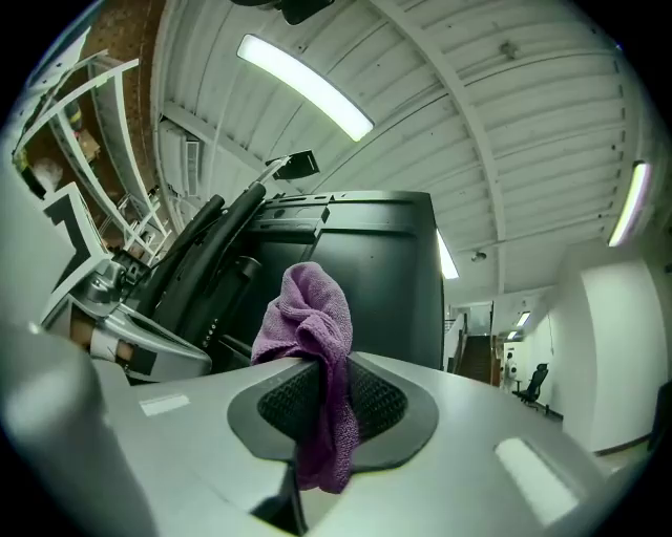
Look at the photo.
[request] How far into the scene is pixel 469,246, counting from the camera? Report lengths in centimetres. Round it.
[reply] Approximately 199 cm
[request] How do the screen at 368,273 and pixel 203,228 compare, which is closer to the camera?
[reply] The screen at 368,273
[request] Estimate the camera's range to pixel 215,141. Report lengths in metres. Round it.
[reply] Approximately 1.26 m
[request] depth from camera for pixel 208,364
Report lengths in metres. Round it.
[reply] Approximately 0.11 m
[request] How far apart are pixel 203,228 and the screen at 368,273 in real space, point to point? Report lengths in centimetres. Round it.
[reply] Approximately 52 cm
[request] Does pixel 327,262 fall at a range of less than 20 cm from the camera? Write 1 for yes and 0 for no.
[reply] 0
